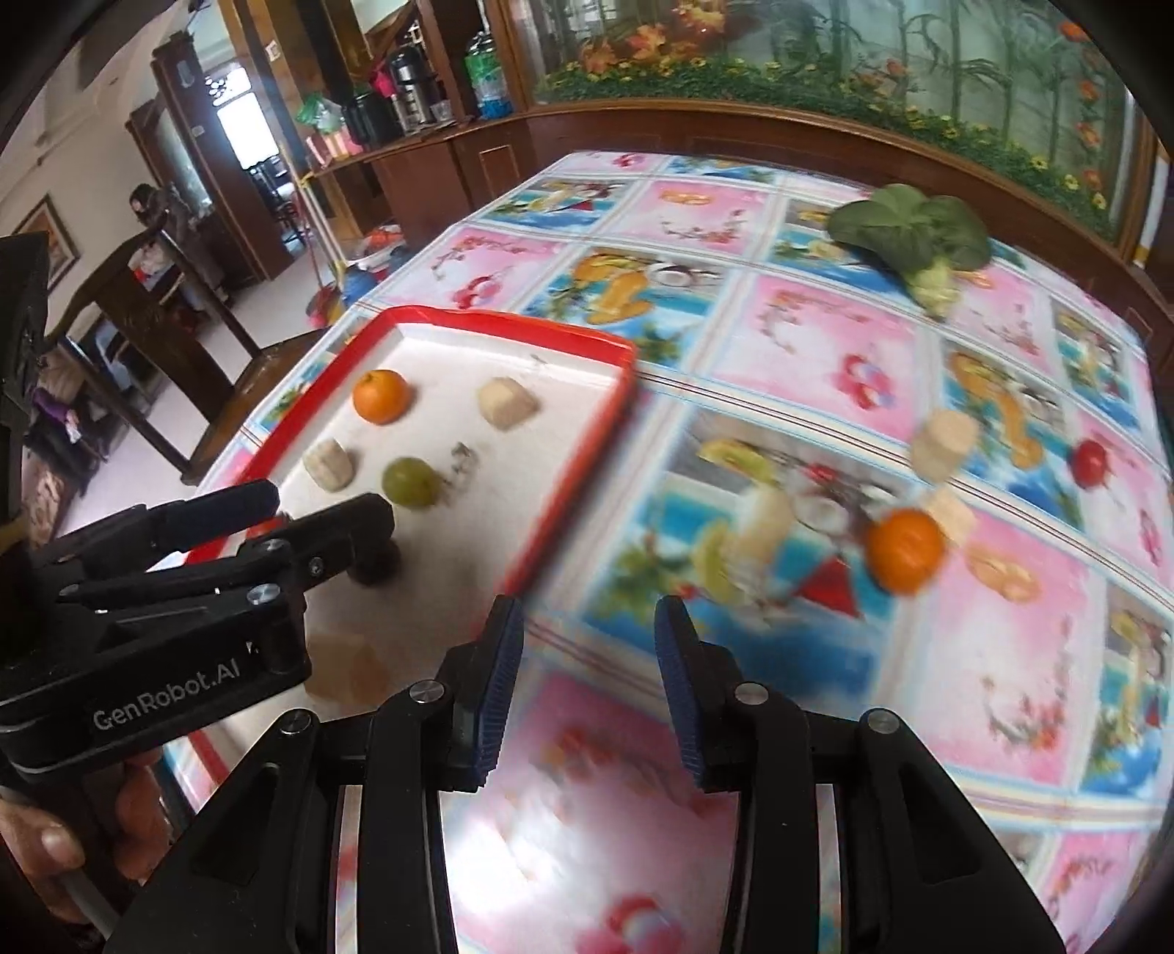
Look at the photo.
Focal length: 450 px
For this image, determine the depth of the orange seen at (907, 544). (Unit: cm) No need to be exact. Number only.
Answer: 14
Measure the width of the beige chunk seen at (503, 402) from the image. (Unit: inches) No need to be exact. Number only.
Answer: 1
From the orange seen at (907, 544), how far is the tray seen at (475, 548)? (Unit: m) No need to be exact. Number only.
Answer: 0.18
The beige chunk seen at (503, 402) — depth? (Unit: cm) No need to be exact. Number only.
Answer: 22
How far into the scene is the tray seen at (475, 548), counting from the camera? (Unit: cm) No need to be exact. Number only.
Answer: 20
